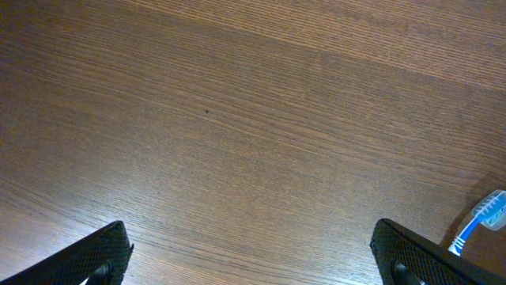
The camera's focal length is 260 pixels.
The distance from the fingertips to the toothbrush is 28.1 cm.
